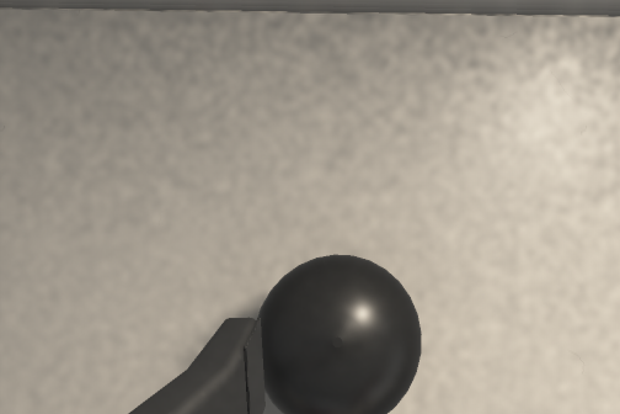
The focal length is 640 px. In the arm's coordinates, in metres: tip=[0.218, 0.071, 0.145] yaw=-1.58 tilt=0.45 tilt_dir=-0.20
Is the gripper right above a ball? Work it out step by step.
Ball: pixel (338, 339)
Where the gripper would land: (409, 345)
Gap right in the picture ≈ -0.026 m
Gap up in the picture ≈ 0.003 m
Picture right, in the arm's axes = (cos(yaw), sin(yaw)) = (cos(-1.58), sin(-1.58)) = (-0.009, -1.000)
Picture up, in the arm's axes = (-sin(yaw), cos(yaw)) = (1.000, -0.009)
Move = gap right × picture right + gap up × picture up = -0.026 × (-0.009, -1.000) + 0.003 × (1.000, -0.009) = (0.003, 0.026) m
Target = tip + move = (0.218, 0.071) + (0.003, 0.026) = (0.221, 0.097) m
Distance to move = √(0.003² + 0.026²) = 0.026 m
Lined up (within 0.02 m)? 0.026 ≥ 0.02, so no
